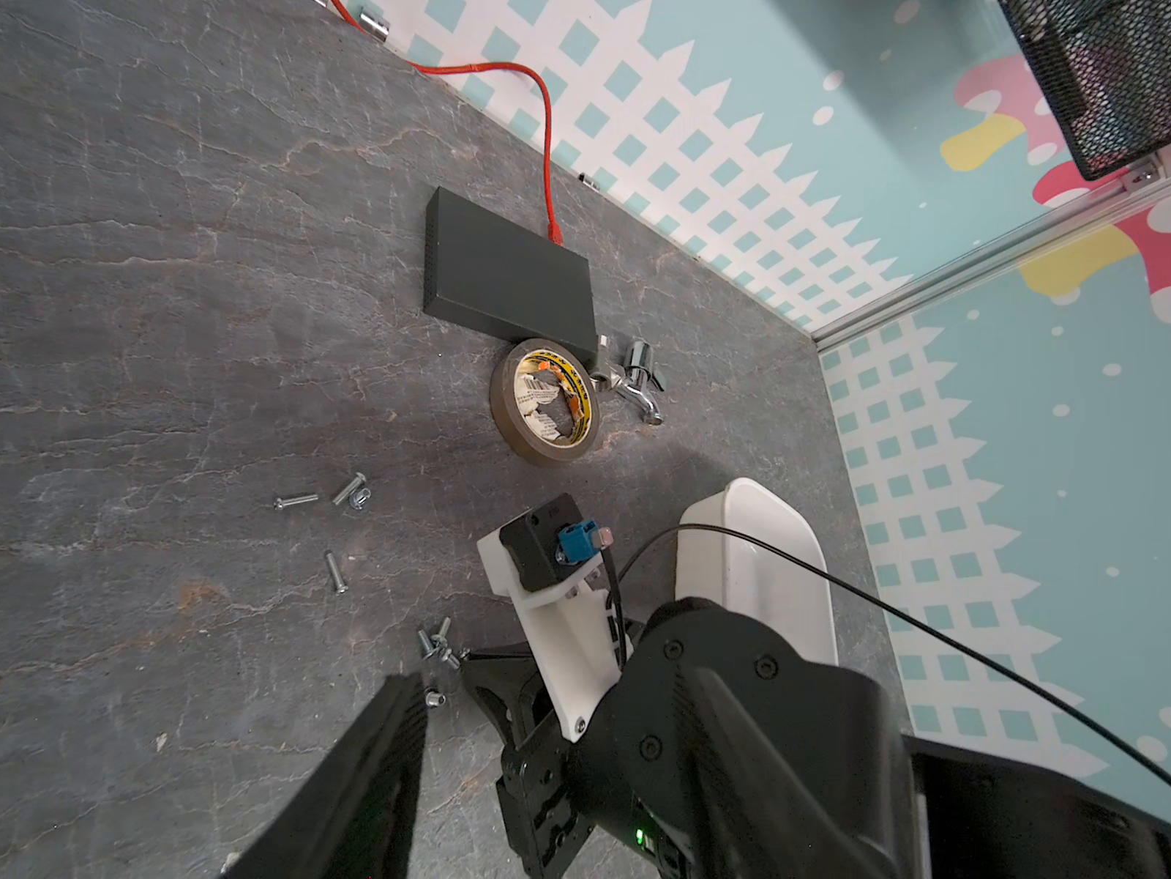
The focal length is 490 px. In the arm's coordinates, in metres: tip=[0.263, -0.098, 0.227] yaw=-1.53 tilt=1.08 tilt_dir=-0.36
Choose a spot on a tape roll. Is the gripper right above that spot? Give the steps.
Tape roll: pixel (543, 389)
Spot straight below the gripper: (297, 699)
Error right in the picture ≈ 0.147 m
Error up in the picture ≈ 0.216 m
Picture right, in the arm's axes = (cos(yaw), sin(yaw)) = (cos(-1.53), sin(-1.53)) = (0.041, -0.999)
Picture up, in the arm's axes = (-sin(yaw), cos(yaw)) = (0.999, 0.041)
Move = error right * picture right + error up * picture up = 0.147 * (0.041, -0.999) + 0.216 * (0.999, 0.041) = (0.222, -0.138) m
Target = tip + move = (0.263, -0.098) + (0.222, -0.138) = (0.485, -0.236) m
Distance to move = sqrt(0.222^2 + (-0.138)^2) = 0.261 m
Lined up (within 0.02 m)? 0.261 >= 0.02, so no
